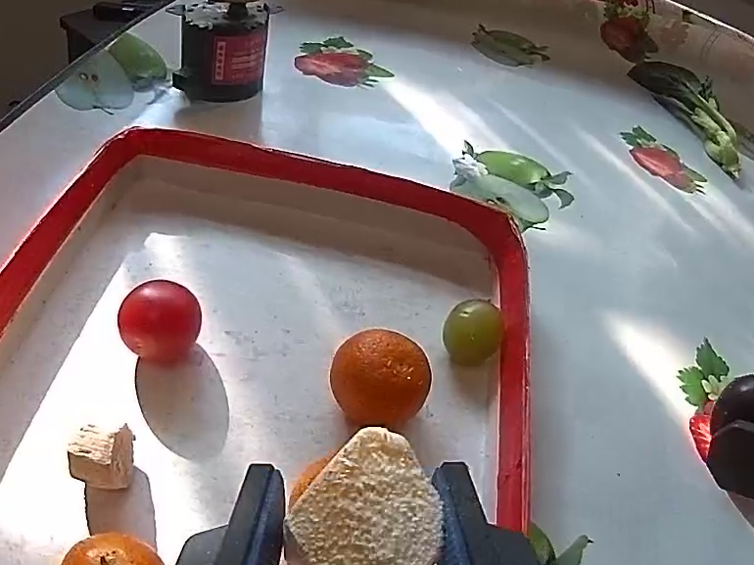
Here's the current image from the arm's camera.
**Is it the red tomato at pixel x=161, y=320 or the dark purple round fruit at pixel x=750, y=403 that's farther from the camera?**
red tomato

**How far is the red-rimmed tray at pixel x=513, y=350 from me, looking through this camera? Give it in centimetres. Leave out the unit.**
24

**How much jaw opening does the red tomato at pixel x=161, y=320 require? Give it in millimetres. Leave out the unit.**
32

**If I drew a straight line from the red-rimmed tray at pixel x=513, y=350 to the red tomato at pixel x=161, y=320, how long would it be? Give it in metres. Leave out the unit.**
0.14

